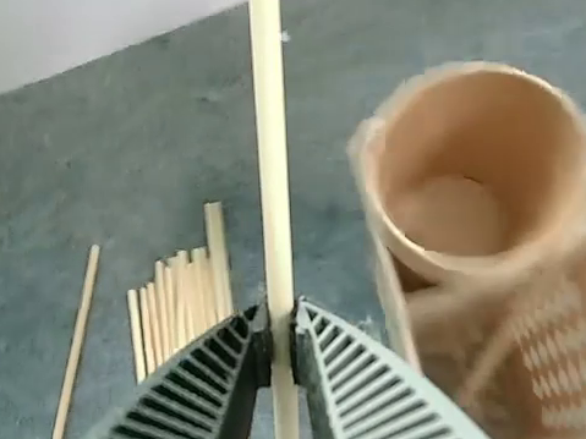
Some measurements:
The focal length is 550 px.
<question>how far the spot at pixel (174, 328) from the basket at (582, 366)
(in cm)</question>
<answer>24.4 centimeters.</answer>
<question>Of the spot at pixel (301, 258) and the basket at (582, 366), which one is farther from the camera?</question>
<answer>The spot at pixel (301, 258).</answer>
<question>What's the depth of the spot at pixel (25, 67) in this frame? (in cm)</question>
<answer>46.1 centimeters.</answer>
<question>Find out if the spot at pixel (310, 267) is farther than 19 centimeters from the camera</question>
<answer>Yes.</answer>
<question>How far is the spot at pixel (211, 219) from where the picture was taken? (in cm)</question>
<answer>39.3 centimeters.</answer>
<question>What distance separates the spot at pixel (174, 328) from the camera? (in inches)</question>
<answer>14.4 inches.</answer>
